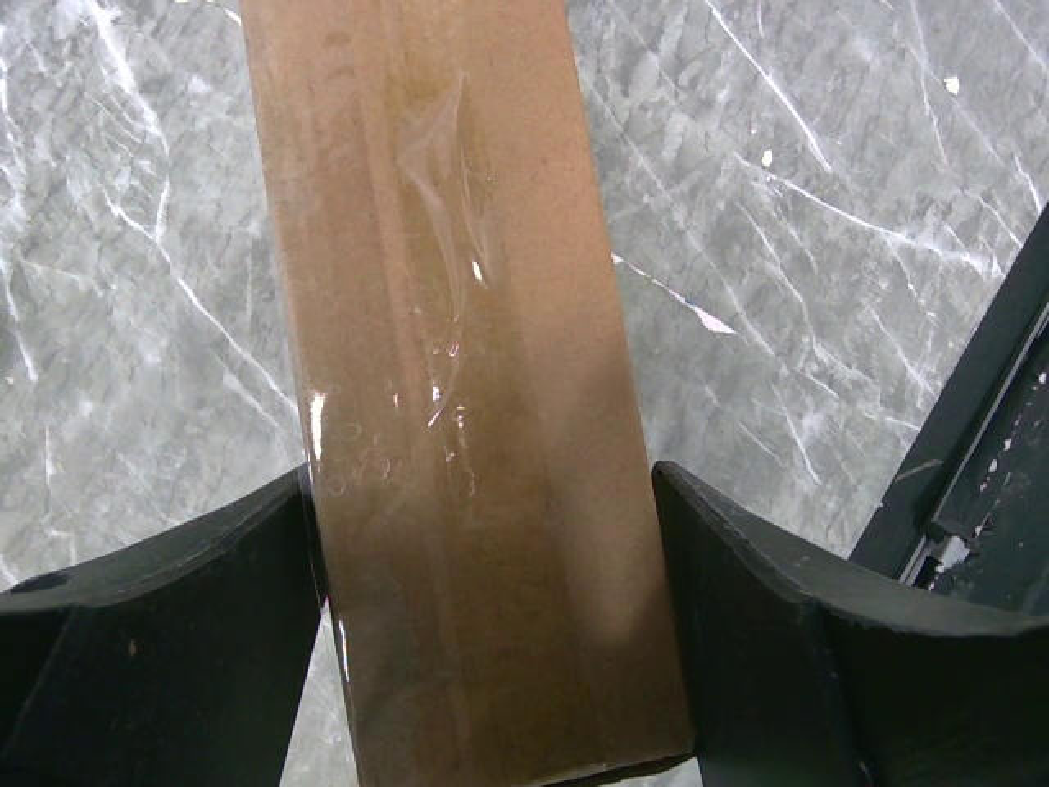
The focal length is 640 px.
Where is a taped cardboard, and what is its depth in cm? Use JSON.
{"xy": [471, 425], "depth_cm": 11.4}
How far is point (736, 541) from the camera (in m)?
0.095
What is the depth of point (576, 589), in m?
0.114
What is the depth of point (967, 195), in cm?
32.1
